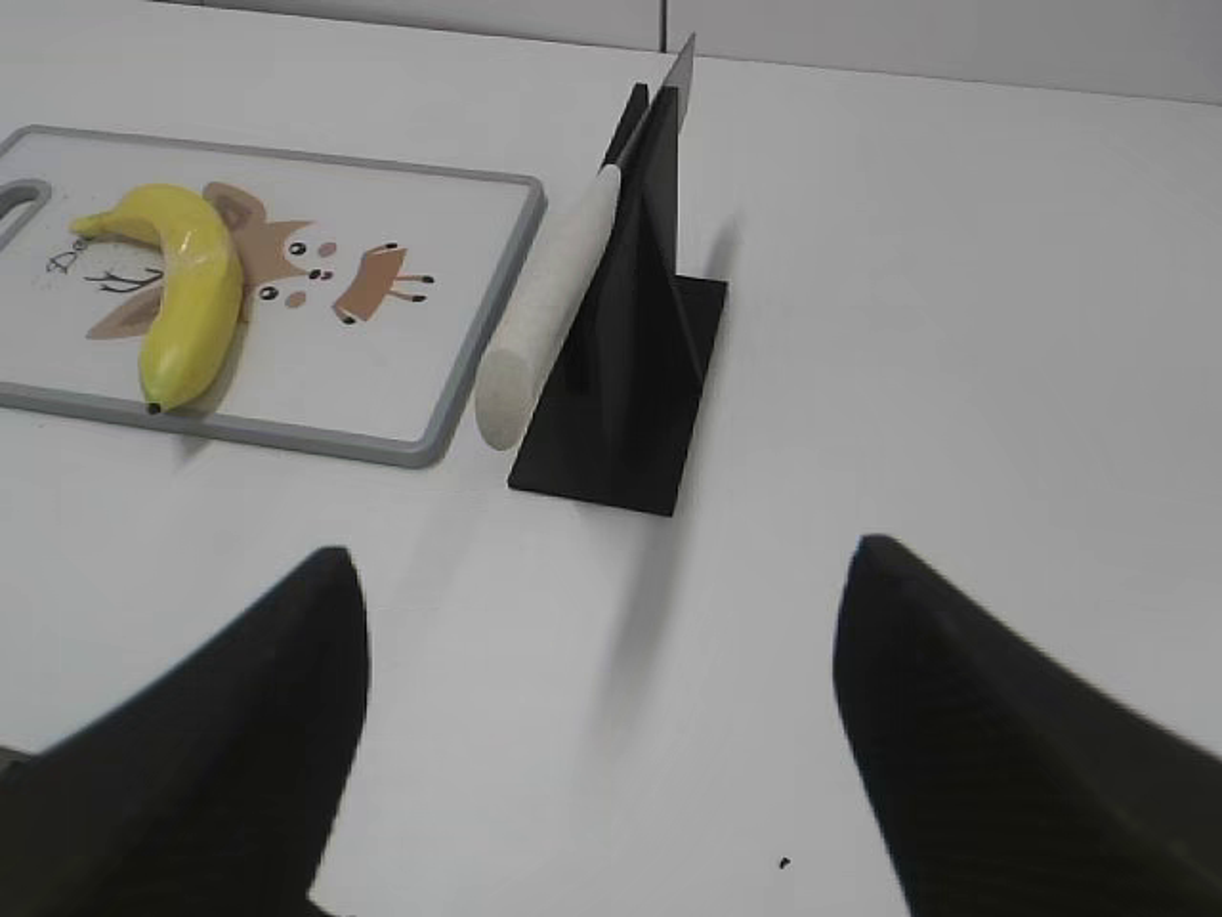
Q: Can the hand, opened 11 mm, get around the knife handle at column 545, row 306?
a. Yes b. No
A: b
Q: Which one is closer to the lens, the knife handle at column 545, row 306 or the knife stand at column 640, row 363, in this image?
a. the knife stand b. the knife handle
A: b
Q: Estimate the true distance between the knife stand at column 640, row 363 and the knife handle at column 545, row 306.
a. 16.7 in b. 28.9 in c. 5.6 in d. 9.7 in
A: c
